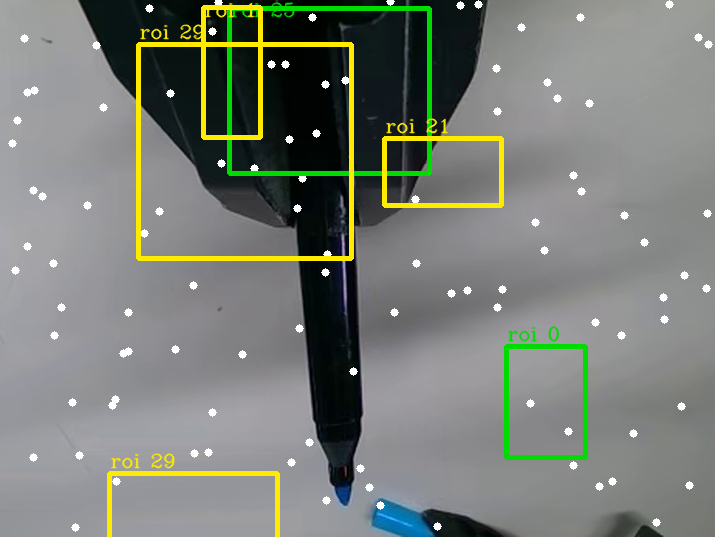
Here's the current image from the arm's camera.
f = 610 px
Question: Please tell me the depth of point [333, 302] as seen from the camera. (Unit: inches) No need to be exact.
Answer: 4

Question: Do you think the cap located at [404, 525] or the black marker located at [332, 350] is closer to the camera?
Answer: black marker

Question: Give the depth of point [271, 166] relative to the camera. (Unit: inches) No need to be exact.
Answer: 3

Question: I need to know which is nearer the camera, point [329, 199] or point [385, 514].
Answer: point [329, 199]

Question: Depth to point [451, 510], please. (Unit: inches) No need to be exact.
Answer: 11

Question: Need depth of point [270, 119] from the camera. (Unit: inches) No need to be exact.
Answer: 3

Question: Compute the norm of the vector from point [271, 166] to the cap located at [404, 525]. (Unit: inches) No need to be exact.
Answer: 9

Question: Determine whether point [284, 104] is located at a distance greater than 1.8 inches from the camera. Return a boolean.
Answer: true

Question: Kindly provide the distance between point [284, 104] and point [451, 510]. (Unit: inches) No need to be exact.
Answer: 10

